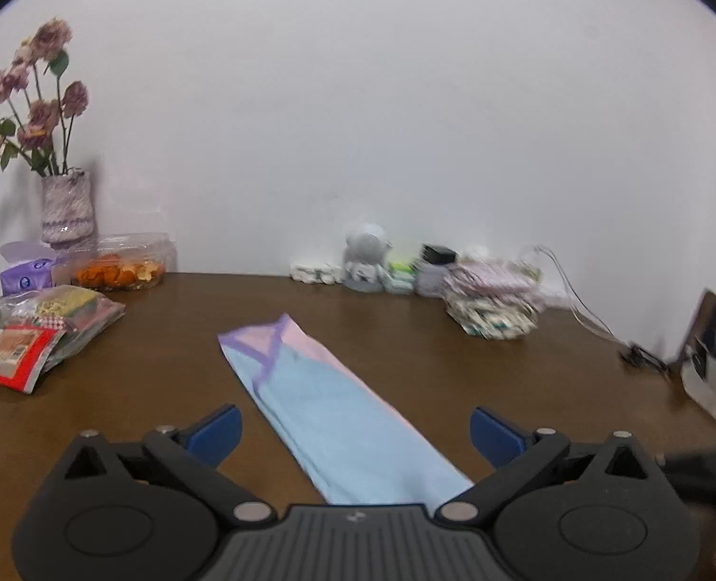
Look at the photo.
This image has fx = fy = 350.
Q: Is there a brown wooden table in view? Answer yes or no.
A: Yes.
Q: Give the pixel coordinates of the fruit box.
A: (120,268)
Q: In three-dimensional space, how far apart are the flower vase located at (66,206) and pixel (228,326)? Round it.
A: 20 inches.
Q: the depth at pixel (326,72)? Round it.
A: 25 inches.
